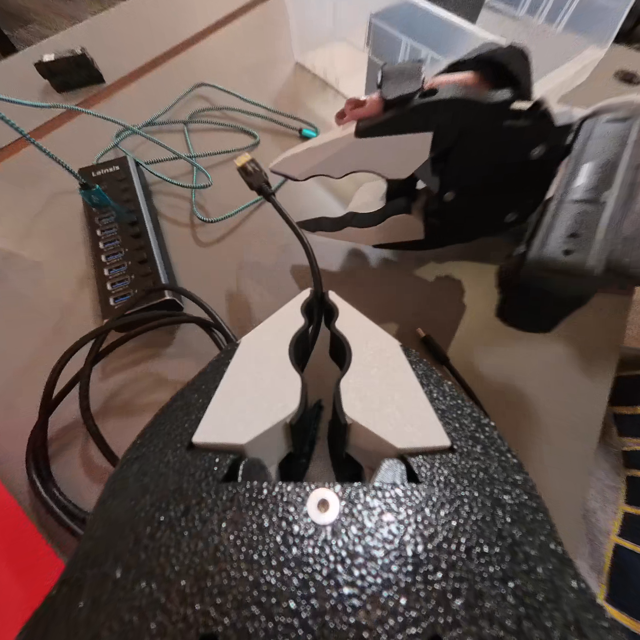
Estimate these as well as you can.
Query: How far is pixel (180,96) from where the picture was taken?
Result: 31.5 cm
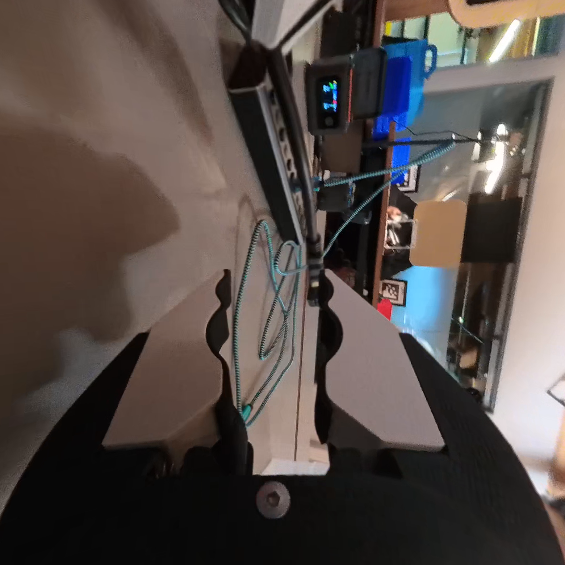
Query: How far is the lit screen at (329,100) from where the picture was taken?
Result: 36.5 cm
